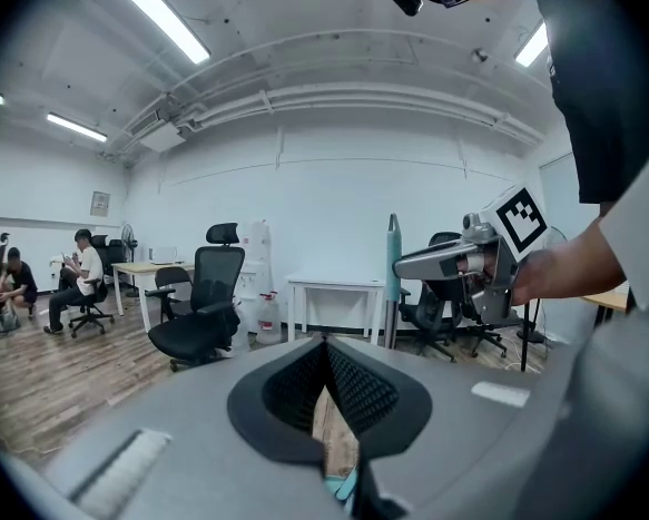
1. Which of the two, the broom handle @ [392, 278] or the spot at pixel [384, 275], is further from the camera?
the spot at pixel [384, 275]
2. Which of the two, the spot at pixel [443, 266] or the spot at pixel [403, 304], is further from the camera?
the spot at pixel [403, 304]
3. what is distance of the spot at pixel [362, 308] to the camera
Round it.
about 1.9 m
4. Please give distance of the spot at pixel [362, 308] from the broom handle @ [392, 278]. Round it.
about 1.9 m
